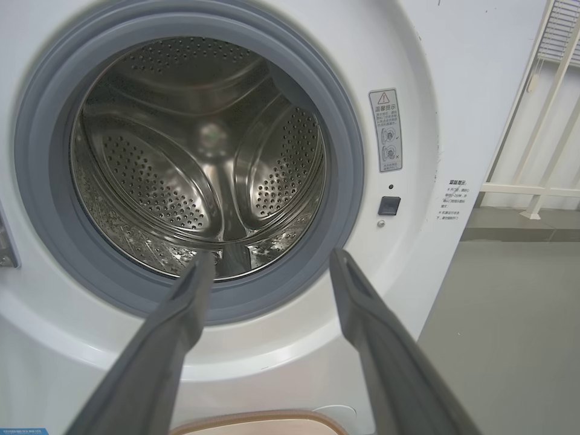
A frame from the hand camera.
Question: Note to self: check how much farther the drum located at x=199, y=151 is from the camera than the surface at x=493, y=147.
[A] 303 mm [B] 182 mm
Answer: [A]

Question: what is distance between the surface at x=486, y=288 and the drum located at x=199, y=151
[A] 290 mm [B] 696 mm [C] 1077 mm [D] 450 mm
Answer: [C]

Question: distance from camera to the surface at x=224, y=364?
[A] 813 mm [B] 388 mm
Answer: [B]

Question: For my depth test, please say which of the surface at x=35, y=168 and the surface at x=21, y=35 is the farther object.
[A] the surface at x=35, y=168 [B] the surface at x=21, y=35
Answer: [A]

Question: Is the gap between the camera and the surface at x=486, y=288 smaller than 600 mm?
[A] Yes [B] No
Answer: [B]

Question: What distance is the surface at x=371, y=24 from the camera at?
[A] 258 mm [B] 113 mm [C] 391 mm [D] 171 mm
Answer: [A]

